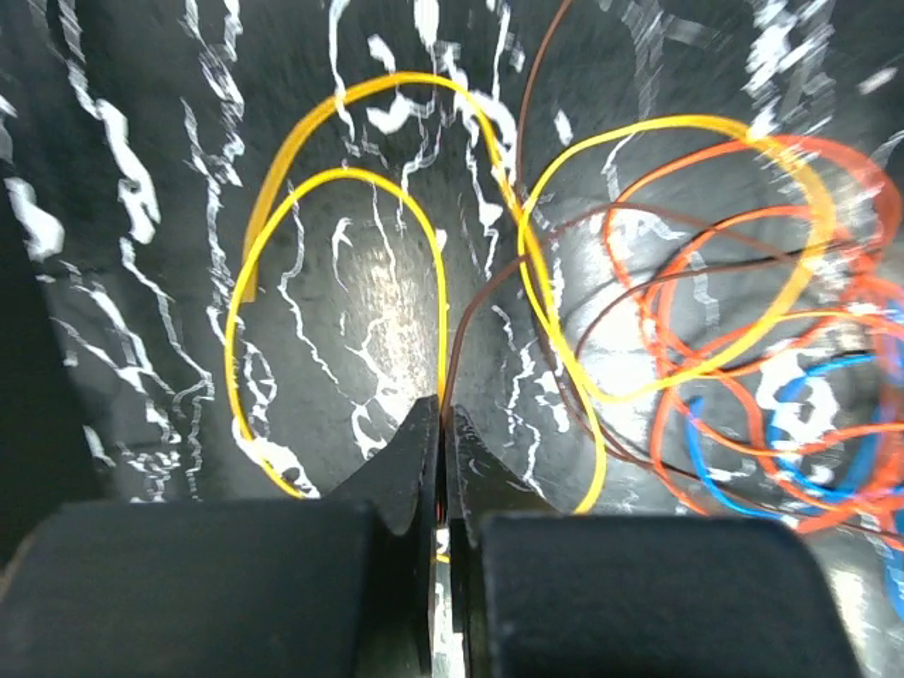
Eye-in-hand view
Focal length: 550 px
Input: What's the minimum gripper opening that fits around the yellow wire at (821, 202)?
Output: 10.8 cm
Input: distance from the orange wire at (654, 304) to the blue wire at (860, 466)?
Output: 10.7 cm
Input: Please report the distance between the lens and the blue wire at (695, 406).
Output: 21.6 cm
